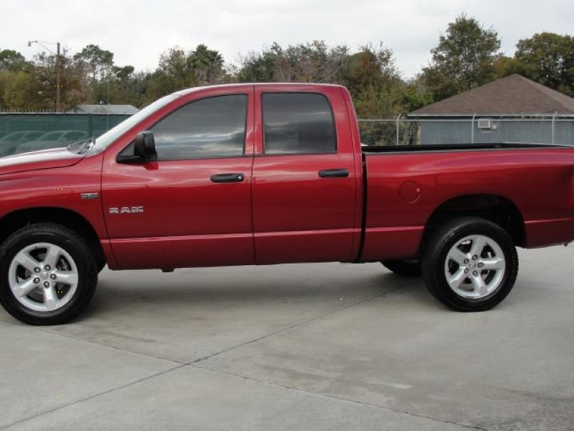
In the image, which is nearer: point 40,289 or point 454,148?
point 40,289

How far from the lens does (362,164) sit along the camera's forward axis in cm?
675

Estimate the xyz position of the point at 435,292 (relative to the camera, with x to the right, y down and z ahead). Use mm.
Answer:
(1268, 661, 6902)

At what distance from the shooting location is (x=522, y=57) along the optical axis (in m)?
64.4

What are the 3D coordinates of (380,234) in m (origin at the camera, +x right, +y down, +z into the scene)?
(0.79, 0.16, 6.81)

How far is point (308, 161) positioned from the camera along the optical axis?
6.67 m

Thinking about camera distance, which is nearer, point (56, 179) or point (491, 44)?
point (56, 179)

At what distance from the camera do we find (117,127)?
7.10 m

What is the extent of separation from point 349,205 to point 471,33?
196ft

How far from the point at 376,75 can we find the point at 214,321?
41.5 metres

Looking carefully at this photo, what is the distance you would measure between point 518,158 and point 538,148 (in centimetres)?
29

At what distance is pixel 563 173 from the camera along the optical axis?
7041 mm

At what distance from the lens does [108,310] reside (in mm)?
7129

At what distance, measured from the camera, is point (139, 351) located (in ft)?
19.2

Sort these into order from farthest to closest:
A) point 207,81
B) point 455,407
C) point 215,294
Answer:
1. point 207,81
2. point 215,294
3. point 455,407

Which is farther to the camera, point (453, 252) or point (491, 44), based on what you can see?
point (491, 44)

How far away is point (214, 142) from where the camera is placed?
666 cm

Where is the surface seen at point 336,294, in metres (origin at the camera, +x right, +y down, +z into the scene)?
(0.47, 0.75, 7.70)

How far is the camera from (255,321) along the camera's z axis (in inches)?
265

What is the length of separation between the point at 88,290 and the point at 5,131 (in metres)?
7.77

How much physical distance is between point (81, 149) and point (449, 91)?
5774 cm

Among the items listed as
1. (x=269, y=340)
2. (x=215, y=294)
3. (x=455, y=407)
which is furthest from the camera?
(x=215, y=294)

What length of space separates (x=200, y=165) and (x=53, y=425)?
8.82 ft
